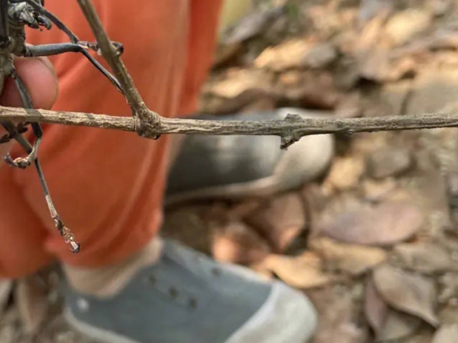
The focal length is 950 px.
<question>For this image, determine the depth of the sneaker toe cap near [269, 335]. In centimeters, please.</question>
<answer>54.2 centimeters</answer>
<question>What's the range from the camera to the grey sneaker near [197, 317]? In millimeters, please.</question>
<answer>567 millimeters</answer>
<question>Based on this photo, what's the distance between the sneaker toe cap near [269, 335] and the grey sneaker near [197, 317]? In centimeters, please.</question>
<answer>4.6 centimeters</answer>
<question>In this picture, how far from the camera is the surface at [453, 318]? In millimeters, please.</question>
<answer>507 millimeters</answer>
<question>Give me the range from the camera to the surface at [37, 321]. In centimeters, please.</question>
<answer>62.7 centimeters</answer>
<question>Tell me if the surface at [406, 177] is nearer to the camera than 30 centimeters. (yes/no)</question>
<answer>no</answer>
